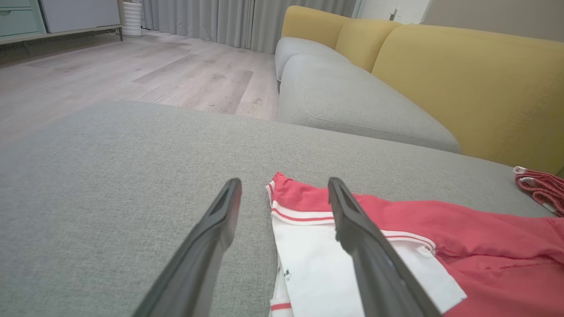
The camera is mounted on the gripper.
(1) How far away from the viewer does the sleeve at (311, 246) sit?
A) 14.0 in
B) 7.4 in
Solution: B) 7.4 in
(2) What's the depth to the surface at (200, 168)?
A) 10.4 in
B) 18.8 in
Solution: A) 10.4 in
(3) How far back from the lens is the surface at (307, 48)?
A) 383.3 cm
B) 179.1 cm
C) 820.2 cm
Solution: B) 179.1 cm
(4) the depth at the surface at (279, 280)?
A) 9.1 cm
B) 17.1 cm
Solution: B) 17.1 cm
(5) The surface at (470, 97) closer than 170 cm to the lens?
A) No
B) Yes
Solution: B) Yes
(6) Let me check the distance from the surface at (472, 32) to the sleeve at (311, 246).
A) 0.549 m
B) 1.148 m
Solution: B) 1.148 m
